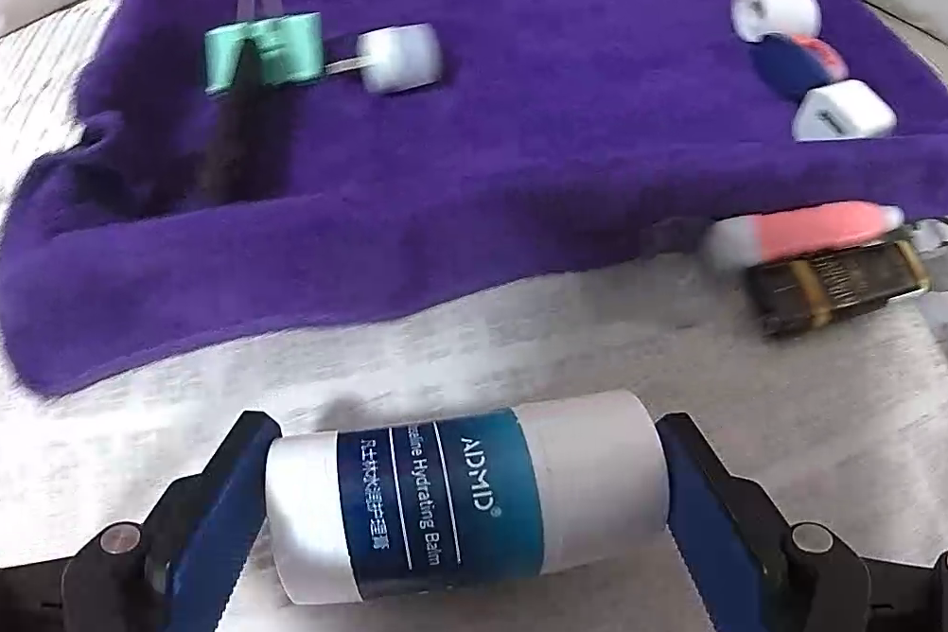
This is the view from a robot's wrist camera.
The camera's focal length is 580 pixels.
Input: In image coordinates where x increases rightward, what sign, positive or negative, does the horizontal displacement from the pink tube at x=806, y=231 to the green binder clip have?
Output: Negative.
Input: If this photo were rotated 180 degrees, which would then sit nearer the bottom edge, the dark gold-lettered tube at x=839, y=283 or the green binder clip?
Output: The green binder clip.
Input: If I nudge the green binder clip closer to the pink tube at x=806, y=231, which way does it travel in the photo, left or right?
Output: Right.
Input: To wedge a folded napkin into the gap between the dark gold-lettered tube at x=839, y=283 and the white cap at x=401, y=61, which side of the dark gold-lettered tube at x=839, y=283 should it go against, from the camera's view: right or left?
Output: Left.
